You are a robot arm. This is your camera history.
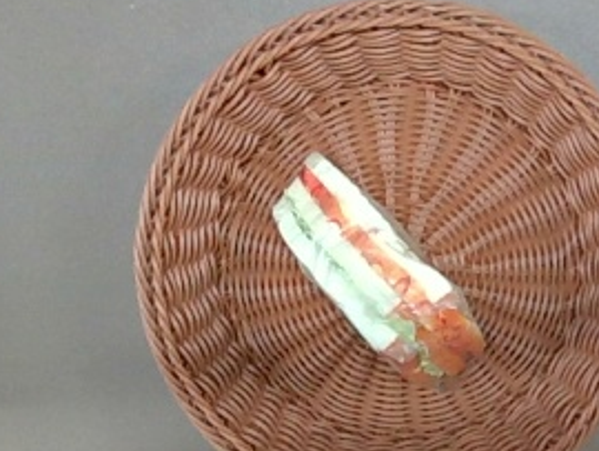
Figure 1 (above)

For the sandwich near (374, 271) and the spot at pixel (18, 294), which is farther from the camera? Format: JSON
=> {"answer": "spot at pixel (18, 294)"}
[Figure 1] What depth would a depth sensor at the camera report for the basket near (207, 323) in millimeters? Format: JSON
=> {"answer_mm": 526}
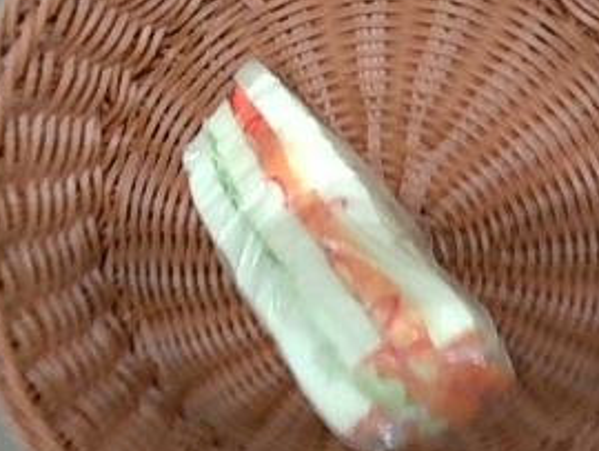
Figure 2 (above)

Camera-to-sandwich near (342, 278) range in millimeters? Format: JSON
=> {"answer_mm": 244}
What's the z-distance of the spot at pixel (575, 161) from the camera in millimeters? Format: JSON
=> {"answer_mm": 318}
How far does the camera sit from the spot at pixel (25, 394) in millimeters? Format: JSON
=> {"answer_mm": 317}
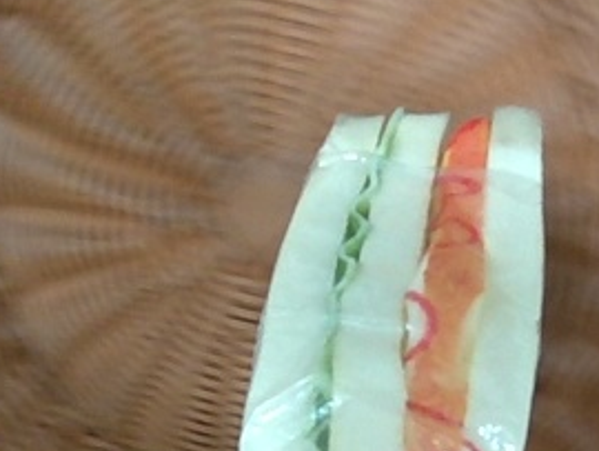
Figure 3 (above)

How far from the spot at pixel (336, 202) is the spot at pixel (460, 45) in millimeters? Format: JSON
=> {"answer_mm": 132}
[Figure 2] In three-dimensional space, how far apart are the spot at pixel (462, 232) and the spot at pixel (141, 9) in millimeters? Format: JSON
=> {"answer_mm": 138}
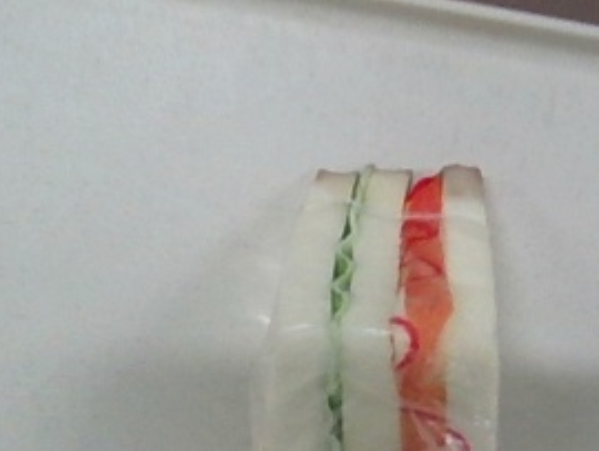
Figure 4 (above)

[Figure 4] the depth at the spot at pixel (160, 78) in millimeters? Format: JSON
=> {"answer_mm": 243}
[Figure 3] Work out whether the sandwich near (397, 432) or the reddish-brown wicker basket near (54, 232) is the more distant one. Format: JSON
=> {"answer": "reddish-brown wicker basket"}
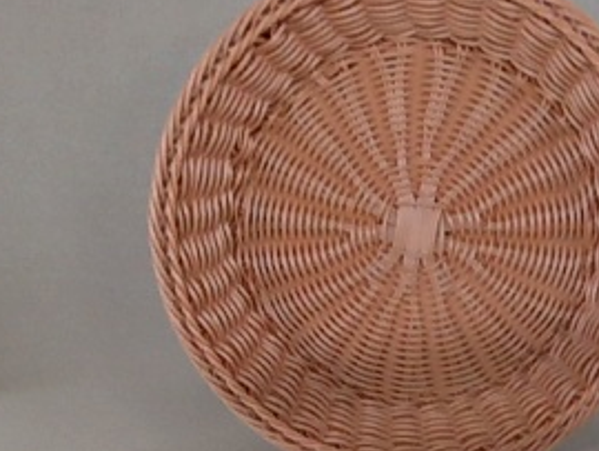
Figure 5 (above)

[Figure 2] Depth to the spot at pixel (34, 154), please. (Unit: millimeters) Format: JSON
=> {"answer_mm": 320}
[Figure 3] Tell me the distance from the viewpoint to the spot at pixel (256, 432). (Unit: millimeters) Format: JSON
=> {"answer_mm": 136}
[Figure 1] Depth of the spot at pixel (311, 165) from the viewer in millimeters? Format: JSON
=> {"answer_mm": 508}
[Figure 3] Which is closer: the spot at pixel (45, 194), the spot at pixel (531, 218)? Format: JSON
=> {"answer": "spot at pixel (531, 218)"}
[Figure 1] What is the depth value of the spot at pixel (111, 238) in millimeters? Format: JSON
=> {"answer_mm": 560}
